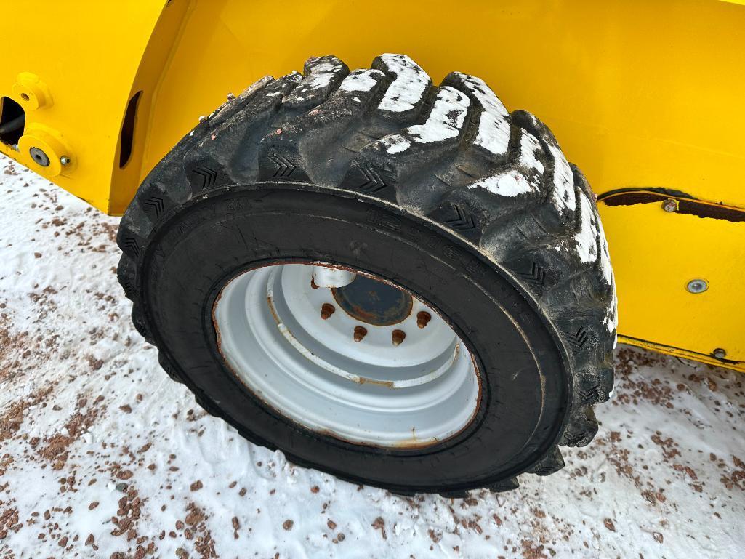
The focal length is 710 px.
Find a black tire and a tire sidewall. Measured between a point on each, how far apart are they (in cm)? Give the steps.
Black tire: at (404, 230), depth ≈ 96.6 cm
Tire sidewall: at (385, 254), depth ≈ 99.9 cm
Difference in the image plane ≈ 4.1 cm
Depth difference = 99.9 - 96.6 = 3.3 cm
Straight-line distance = √(difference in the image plane² + depth difference²) = √(4.1² + 3.3²) = 5.3 cm
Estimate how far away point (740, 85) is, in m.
1.037
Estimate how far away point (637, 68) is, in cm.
106.6
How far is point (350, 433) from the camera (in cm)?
135.2
